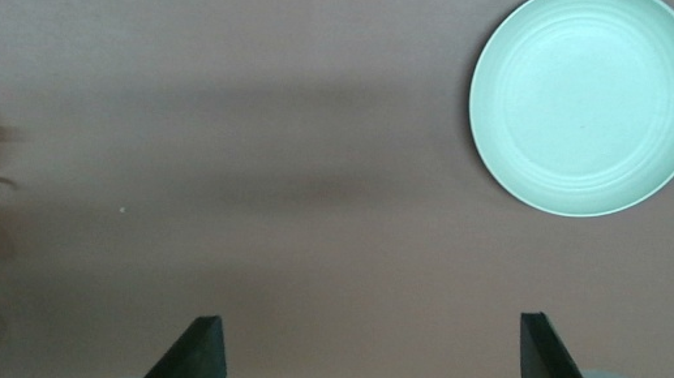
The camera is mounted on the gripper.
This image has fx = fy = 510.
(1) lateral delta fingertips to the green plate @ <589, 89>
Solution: It comes to 19.5 centimeters to the right.
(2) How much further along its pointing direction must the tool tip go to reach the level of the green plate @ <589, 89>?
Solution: Something like 34.0 centimeters.
